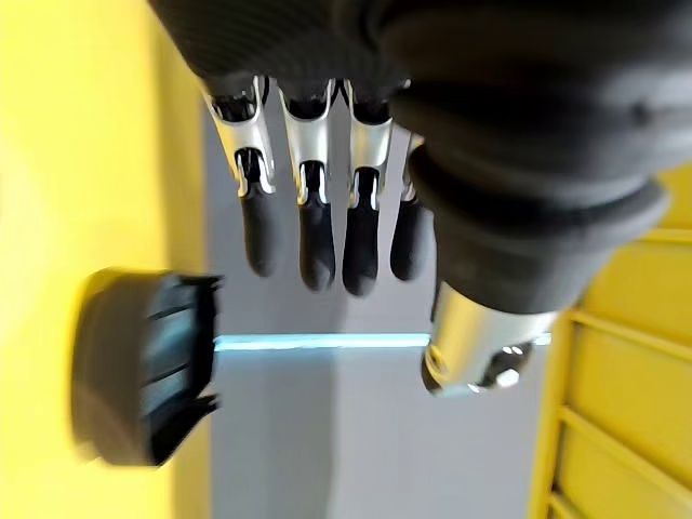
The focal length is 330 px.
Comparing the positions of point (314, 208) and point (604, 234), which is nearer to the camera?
point (604, 234)

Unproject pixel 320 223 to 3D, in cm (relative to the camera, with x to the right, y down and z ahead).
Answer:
(-1.6, -2.0, 14.8)

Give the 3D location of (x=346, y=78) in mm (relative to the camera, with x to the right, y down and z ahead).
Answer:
(-2, -42, 73)

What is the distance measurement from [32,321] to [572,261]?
0.21 meters

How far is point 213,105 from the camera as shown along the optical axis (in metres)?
0.11

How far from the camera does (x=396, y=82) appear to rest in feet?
0.22

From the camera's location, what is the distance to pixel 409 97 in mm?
59

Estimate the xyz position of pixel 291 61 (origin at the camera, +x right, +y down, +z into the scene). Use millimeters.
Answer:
(-14, -44, 70)

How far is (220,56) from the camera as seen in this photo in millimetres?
71

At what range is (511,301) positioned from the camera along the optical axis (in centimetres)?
6.8

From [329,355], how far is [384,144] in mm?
764

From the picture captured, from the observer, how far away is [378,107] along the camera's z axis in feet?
0.39

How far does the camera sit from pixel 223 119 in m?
0.12

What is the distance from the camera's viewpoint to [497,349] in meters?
0.08

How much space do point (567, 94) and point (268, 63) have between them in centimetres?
5.8

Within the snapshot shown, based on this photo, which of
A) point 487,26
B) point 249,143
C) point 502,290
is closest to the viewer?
point 487,26

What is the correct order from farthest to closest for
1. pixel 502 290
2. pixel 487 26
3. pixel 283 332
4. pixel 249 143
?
pixel 283 332 > pixel 249 143 > pixel 502 290 > pixel 487 26

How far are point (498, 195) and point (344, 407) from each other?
0.89 meters

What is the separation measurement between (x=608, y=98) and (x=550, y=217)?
0.02 meters

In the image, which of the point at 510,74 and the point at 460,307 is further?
the point at 460,307

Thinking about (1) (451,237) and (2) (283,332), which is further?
(2) (283,332)

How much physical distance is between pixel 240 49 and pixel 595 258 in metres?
0.08

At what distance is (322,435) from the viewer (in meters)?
0.86
